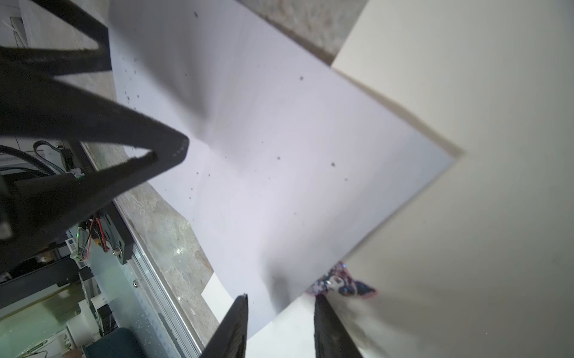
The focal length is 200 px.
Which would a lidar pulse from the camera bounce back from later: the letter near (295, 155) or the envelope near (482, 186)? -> The letter
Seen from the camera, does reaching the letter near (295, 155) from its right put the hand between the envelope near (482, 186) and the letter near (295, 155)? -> Yes
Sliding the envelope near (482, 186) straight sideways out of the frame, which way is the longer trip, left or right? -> Left
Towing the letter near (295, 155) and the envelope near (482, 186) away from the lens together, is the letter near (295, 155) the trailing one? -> No
